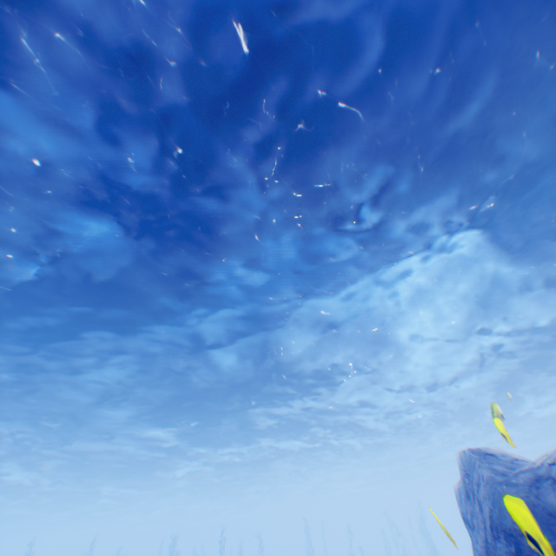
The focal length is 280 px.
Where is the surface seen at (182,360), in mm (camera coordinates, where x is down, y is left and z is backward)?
(4024, 4705, -13625)

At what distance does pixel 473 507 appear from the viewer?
6.46m

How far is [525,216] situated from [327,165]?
7.29m

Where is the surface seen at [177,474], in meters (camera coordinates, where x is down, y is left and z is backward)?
(21.65, 11.04, -30.59)

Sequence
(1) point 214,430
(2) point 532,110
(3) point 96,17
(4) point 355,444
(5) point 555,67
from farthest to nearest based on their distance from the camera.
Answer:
(4) point 355,444 > (1) point 214,430 > (2) point 532,110 > (5) point 555,67 > (3) point 96,17

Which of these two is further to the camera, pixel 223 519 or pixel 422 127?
pixel 223 519

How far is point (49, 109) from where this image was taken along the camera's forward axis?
589 cm

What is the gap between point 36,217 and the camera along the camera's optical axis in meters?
7.60

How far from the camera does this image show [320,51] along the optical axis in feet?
18.6

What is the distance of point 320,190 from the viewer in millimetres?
7883

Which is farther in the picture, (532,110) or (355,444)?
(355,444)

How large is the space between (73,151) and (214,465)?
32097 mm

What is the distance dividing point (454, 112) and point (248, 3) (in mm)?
5207

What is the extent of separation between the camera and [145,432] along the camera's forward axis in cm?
2020

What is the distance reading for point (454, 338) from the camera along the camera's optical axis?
48.7ft

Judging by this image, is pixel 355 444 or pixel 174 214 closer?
pixel 174 214

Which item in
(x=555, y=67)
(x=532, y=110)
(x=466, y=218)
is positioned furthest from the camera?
(x=466, y=218)

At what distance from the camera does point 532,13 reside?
18.3ft

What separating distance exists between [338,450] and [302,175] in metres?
31.7

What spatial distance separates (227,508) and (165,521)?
16.8 metres

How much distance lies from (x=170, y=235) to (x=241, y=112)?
13.4 ft

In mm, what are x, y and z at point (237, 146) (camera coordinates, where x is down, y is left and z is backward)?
(-3223, 989, -6809)

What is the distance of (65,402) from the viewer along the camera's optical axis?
615 inches
